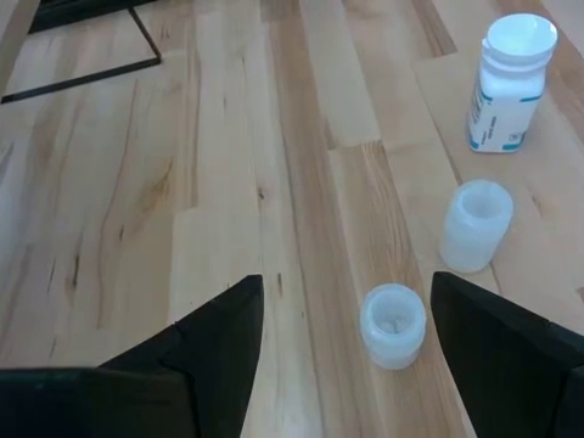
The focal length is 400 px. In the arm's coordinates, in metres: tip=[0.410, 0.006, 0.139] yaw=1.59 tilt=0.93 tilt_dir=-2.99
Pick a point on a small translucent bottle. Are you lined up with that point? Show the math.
Small translucent bottle: at (392, 325)
Where the gripper would land if lowered vertically: (372, 387)
Offset right in the image ≈ 0.013 m
Offset up in the image ≈ 0.018 m
Image right, in the arm's axes = (cos(yaw), sin(yaw)) = (cos(1.59), sin(1.59)) = (-0.019, 1.000)
Image up, in the arm's axes = (-sin(yaw), cos(yaw)) = (-1.000, -0.019)
Move = offset right * image right + offset up * image up = 0.013 * (-0.019, 1.000) + 0.018 * (-1.000, -0.019) = (-0.018, 0.013) m
New position = tip + move = (0.410, 0.006) + (-0.018, 0.013) = (0.392, 0.019) m
Length of the move = sqrt((-0.018)^2 + 0.013^2) = 0.022 m
Lined up (within 0.02 m)? 0.022 >= 0.02, so no
